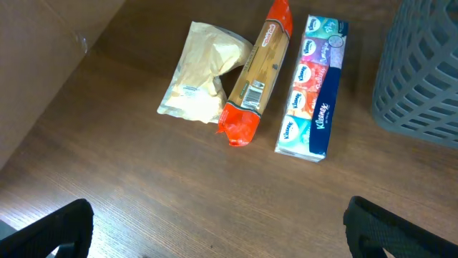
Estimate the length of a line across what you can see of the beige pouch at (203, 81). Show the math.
Real size: about 19.5 cm
Edge pixels: (188, 119), (224, 29)
Size in the image = sqrt((224 - 188)^2 + (119 - 29)^2) = 97 px
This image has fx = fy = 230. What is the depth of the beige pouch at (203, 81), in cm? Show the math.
Distance = focal length * real size / size in the image = 230 * 19.5 / 97 = 46.2 cm
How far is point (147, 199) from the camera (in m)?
0.41
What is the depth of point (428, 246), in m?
0.06
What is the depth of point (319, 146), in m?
0.35
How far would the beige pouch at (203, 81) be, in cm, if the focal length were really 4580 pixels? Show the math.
Distance = focal length * real size / size in the image = 4580 * 19.5 / 97 = 920.7 cm
